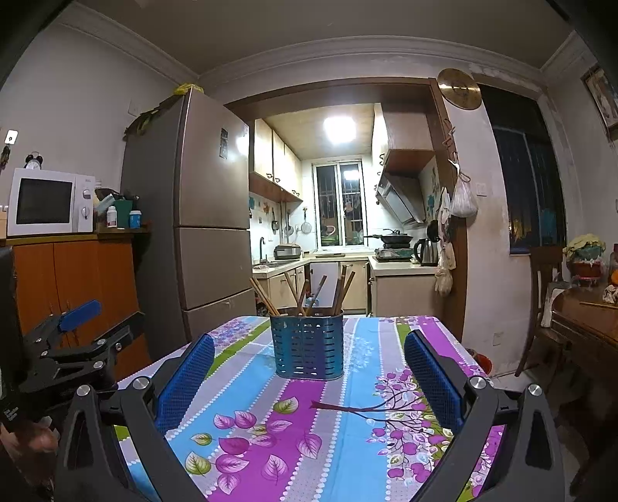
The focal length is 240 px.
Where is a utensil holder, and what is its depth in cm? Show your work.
Position in the image: (308, 346)
Edge pixels: (273, 343), (343, 343)
Span in pixels = 343 − 273 = 70 px
Real span ≈ 14.1 cm
Distance from the camera = focal length × real span / span in pixels = 240 × 14.1 / 70 = 48.3 cm
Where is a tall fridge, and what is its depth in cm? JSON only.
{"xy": [185, 166], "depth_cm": 85.9}
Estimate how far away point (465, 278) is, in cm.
121.9
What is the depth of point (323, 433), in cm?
28.5
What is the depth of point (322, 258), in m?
3.203
